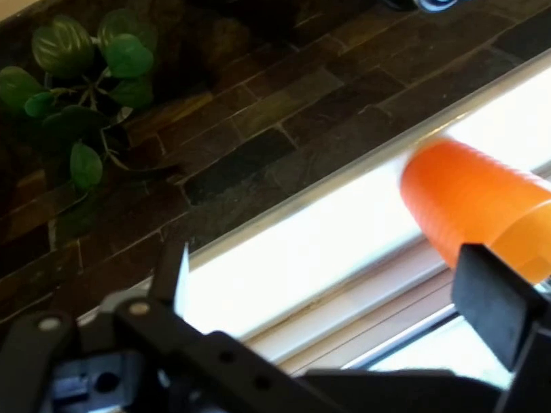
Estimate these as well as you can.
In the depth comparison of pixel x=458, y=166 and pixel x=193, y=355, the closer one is pixel x=193, y=355.
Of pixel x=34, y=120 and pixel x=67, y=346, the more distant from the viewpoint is pixel x=34, y=120.
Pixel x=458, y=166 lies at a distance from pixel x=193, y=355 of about 0.27 m.
